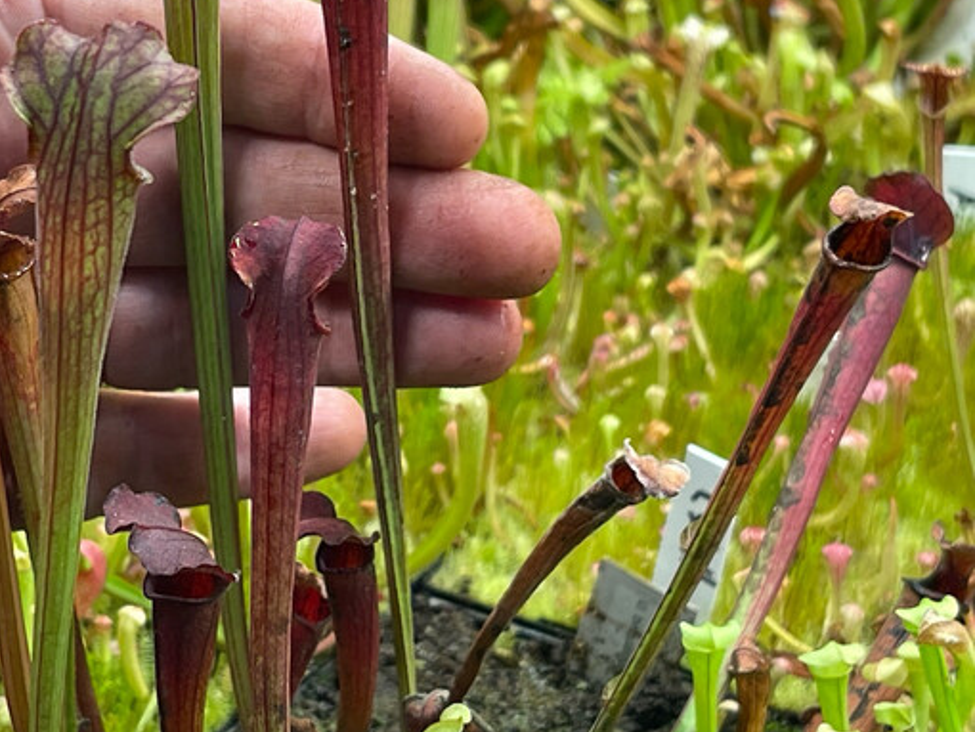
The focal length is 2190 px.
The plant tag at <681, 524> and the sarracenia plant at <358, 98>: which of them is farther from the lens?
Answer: The plant tag.
